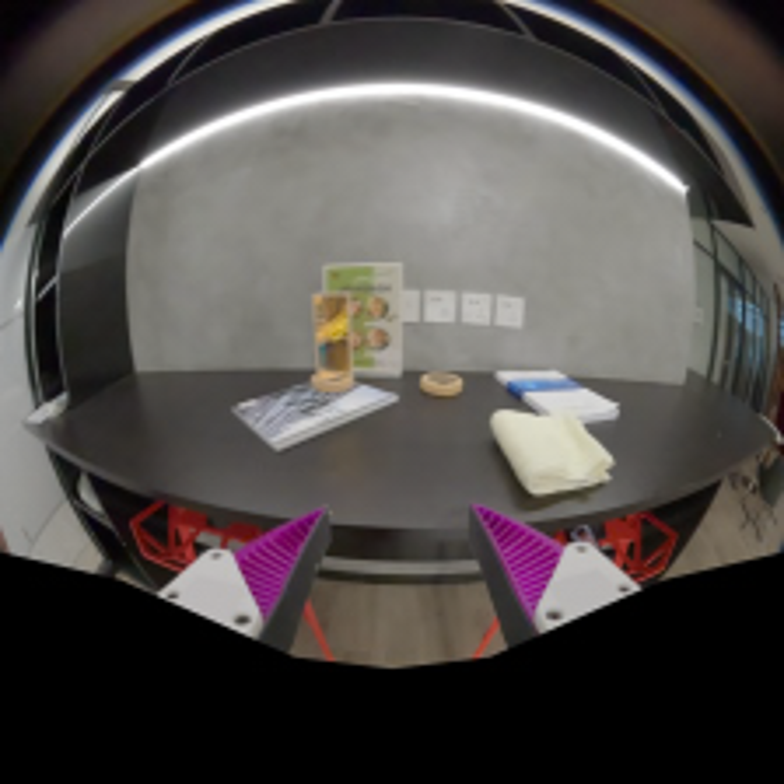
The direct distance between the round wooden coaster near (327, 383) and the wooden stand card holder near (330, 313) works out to 16.0cm.
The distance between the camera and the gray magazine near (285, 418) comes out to 58.0cm.
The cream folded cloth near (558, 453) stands 5.1cm high.
